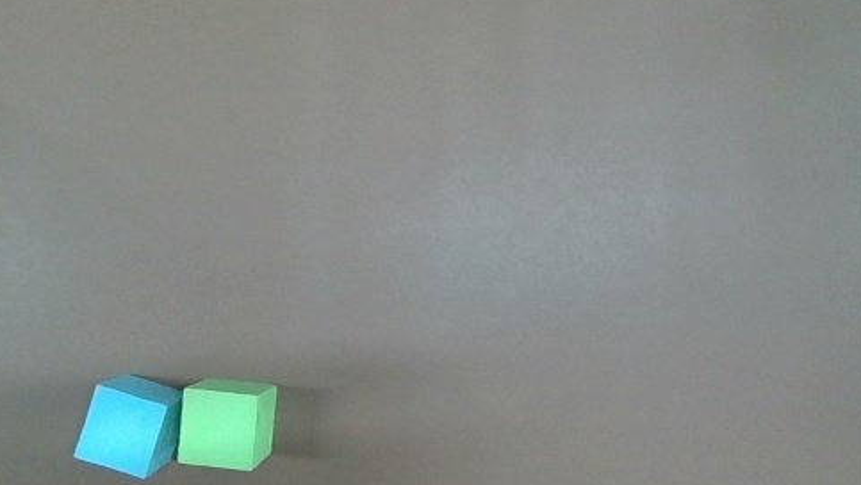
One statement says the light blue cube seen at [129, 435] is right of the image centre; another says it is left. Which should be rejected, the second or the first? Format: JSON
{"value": "the first"}
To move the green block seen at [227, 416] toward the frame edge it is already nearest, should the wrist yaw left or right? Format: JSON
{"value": "right"}
